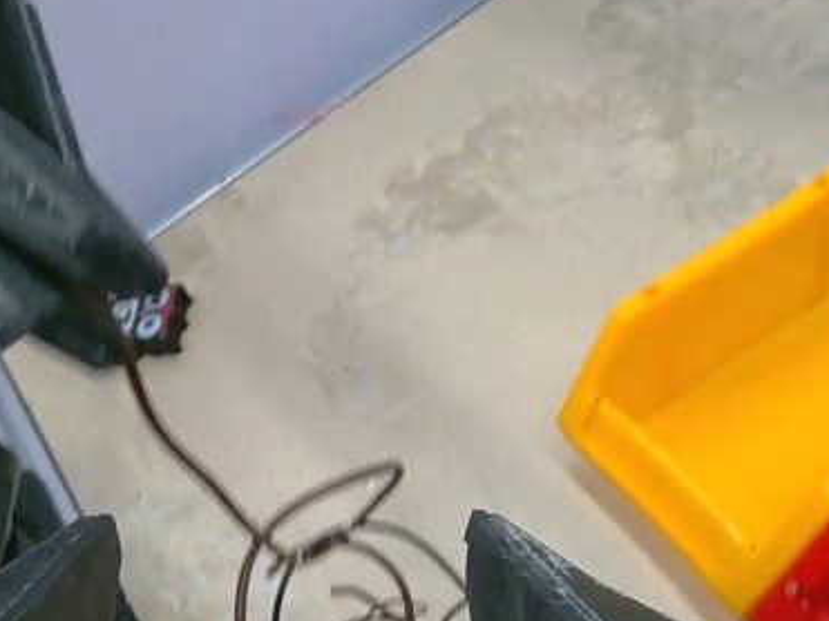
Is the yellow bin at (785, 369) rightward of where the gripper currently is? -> yes
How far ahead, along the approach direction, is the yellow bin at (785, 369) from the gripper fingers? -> ~8.1 in
